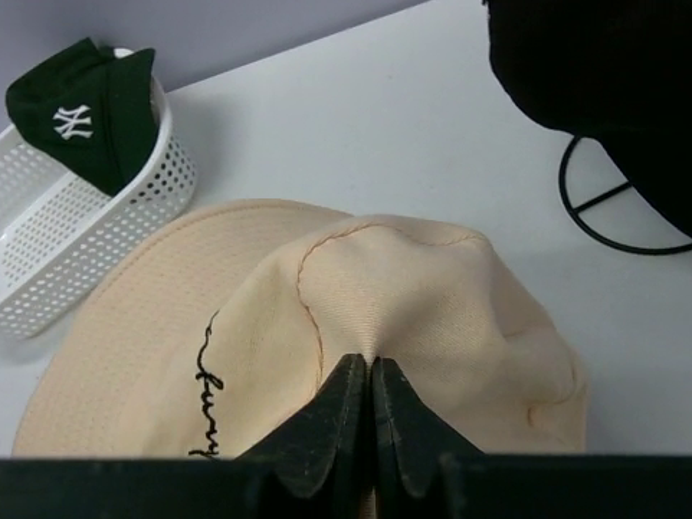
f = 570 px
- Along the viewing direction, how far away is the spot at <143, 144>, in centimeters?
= 58.3
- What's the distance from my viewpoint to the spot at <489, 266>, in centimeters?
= 16.8
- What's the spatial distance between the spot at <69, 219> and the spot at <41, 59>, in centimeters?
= 19.5
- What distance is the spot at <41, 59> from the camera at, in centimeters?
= 71.0
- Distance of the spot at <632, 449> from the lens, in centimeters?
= 35.9
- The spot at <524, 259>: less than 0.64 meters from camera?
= yes
